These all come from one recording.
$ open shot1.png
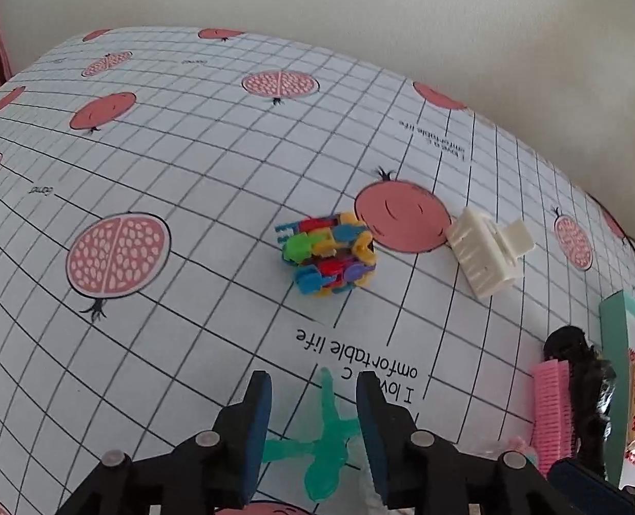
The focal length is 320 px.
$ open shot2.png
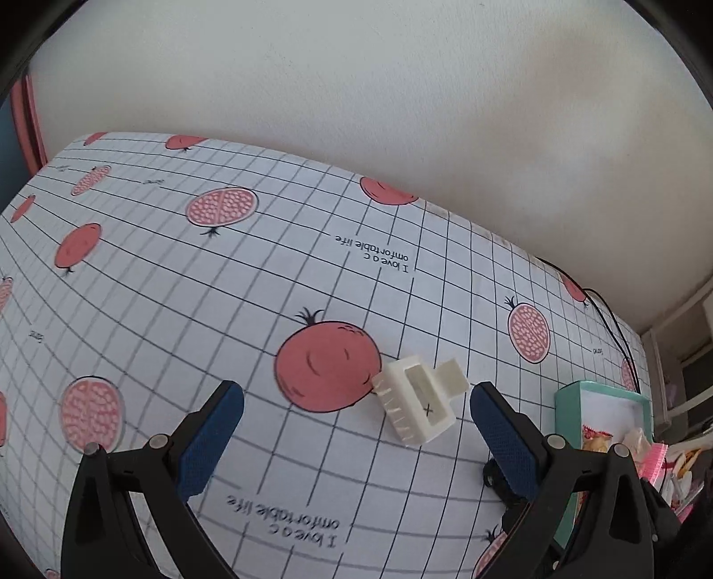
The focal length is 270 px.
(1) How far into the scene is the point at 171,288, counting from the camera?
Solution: around 17.4 cm
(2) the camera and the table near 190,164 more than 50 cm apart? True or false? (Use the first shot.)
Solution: false
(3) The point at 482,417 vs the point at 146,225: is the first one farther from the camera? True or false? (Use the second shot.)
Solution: false
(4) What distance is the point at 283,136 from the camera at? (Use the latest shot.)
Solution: around 33.5 cm
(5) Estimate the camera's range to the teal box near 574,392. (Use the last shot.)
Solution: around 17.6 cm
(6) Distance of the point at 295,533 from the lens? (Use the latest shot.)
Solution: around 11.5 cm
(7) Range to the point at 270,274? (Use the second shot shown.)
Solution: around 20.0 cm
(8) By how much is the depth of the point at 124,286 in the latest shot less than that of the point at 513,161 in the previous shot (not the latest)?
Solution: 11.4 cm
